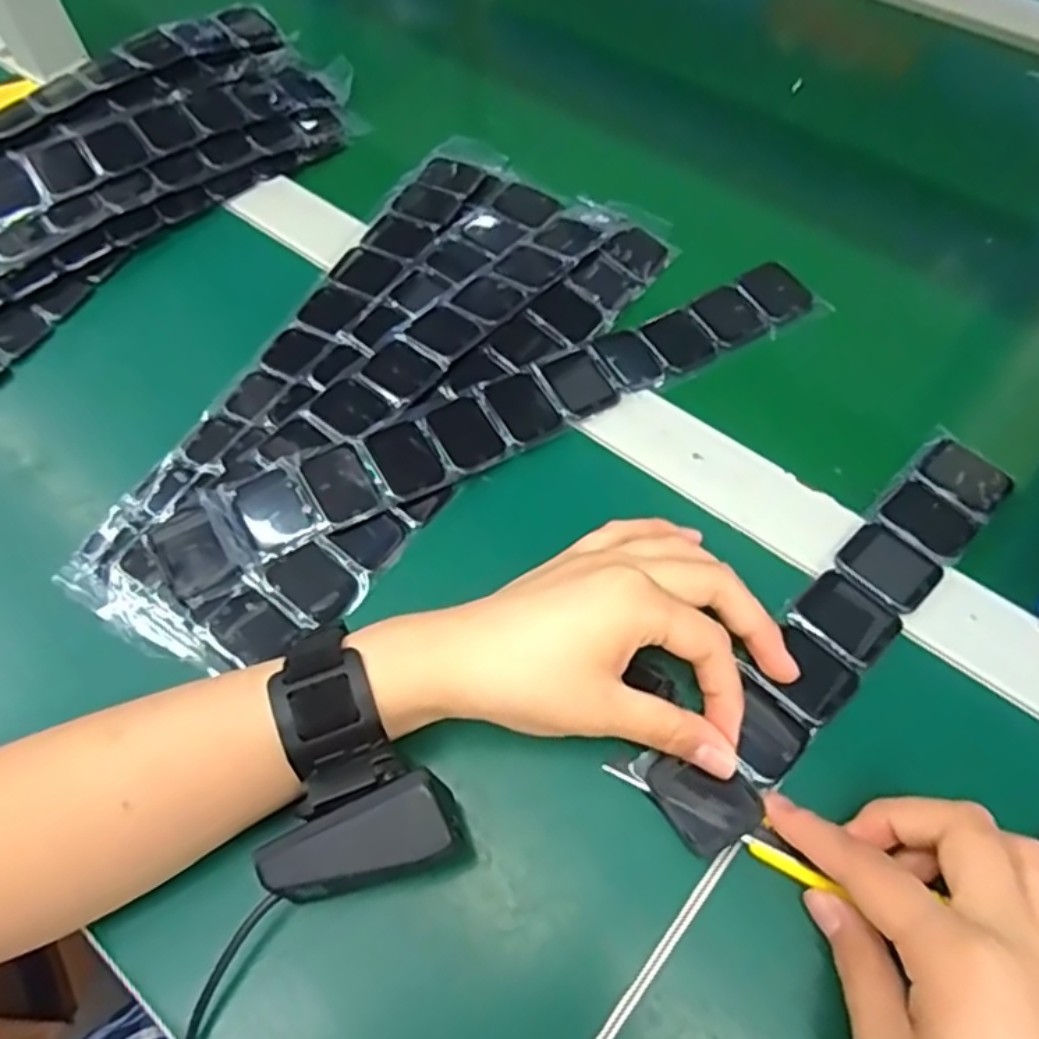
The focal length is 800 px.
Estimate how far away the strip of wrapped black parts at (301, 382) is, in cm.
44.4
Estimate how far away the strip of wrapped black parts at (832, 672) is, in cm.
34.8
